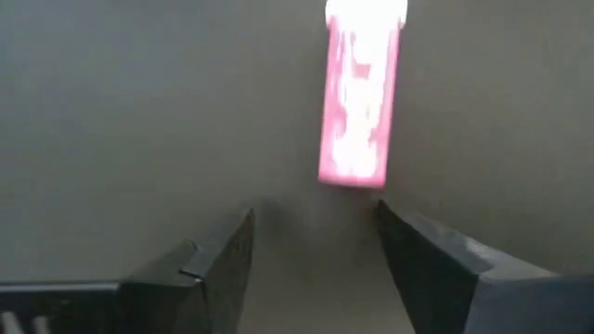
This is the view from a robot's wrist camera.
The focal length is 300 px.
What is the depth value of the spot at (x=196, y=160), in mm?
about 125 mm
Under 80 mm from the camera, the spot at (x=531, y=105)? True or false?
false
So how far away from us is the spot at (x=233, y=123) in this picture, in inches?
about 4.9 in
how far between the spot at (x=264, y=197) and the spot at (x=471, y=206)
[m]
about 0.077 m
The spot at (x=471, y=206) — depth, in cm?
about 11.1 cm
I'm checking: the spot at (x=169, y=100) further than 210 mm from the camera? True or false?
false
